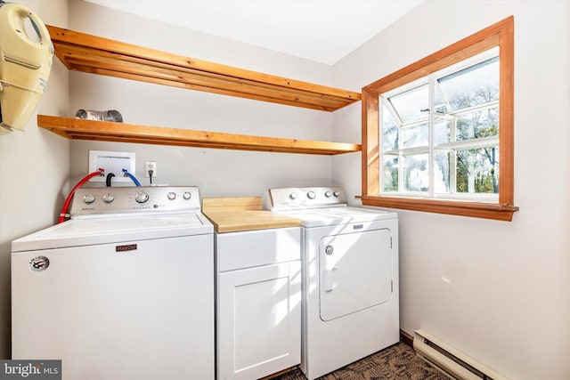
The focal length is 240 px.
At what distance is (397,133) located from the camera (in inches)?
85.0

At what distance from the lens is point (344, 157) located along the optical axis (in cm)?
245

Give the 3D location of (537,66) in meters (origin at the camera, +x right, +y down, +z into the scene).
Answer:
(1.21, -0.59, 1.15)

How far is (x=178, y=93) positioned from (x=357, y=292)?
2.03 meters

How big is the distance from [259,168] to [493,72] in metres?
1.79

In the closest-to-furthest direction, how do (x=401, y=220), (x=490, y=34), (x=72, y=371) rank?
(x=72, y=371) < (x=490, y=34) < (x=401, y=220)

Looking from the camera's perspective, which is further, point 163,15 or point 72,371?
point 163,15

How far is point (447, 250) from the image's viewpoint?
61.5 inches

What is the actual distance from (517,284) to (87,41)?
258 cm

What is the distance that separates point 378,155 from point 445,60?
835 millimetres

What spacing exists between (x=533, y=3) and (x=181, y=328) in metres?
2.35

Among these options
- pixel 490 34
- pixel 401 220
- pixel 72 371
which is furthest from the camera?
pixel 401 220

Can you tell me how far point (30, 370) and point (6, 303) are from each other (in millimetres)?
321

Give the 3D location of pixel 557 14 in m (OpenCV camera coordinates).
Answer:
(1.24, -0.80, 1.10)

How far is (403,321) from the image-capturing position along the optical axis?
1856 millimetres

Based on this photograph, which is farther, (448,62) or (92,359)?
(448,62)

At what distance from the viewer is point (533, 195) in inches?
46.1

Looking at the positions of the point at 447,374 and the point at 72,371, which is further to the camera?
the point at 447,374

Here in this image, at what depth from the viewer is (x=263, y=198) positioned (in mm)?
2268

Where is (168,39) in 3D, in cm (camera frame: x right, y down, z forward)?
(-93, -121, 193)

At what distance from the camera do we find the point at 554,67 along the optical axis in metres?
1.11

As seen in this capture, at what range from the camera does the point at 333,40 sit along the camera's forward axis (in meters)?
2.15

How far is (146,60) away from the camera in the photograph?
4.85 feet
